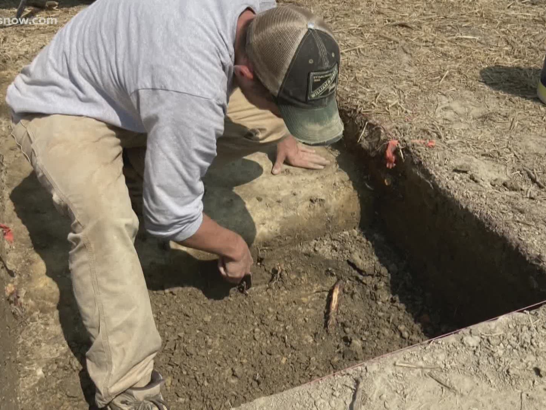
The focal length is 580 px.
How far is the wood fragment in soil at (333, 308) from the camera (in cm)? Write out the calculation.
Endpoints: (337, 281), (328, 331)
Real span ≈ 25.7 cm
Apparent span = √((337 − 328)² + (331 − 281)²) = 51 px
Distance = focal length × real span ÷ apparent span = 580 × 25.7 ÷ 51 = 292.3 cm
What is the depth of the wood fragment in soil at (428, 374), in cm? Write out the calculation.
Endpoints: (394, 362), (460, 392)
Real span ≈ 23.6 cm
Apparent span = √((460 − 394)² + (392 − 362)²) = 72 px
Distance = focal length × real span ÷ apparent span = 580 × 23.6 ÷ 72 = 190.1 cm
